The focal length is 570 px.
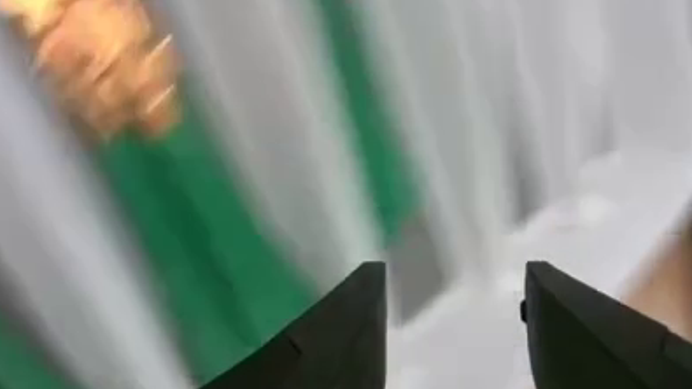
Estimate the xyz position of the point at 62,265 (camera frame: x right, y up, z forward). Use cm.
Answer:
(-6.3, -1.6, 13.3)

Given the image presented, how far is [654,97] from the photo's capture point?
24.2cm

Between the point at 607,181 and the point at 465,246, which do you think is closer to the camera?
the point at 465,246

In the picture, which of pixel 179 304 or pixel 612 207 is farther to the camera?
pixel 612 207

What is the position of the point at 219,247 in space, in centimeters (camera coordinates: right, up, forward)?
(-3.3, -1.4, 15.4)

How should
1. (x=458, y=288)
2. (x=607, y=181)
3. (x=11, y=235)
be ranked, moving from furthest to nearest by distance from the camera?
1. (x=607, y=181)
2. (x=458, y=288)
3. (x=11, y=235)

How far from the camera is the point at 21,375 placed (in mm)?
131

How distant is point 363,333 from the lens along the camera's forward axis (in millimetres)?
76

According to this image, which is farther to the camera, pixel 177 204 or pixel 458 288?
pixel 458 288

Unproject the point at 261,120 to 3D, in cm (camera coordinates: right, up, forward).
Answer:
(-2.2, 2.0, 15.8)

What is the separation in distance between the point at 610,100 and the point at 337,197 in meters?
0.15

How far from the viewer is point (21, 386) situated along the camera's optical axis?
0.13m

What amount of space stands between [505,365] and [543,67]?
0.12 m

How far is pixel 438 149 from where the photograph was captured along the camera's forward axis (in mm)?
198

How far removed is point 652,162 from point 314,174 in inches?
6.46

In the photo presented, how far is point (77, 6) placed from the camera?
0.13 m

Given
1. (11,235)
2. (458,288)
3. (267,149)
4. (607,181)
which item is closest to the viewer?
(11,235)

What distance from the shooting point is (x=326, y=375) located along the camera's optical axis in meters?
0.06

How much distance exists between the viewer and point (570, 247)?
0.21m

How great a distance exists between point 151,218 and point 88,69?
0.119 feet

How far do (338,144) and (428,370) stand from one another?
0.256 ft

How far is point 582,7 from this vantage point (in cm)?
21.9

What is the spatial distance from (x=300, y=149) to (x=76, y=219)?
59 millimetres
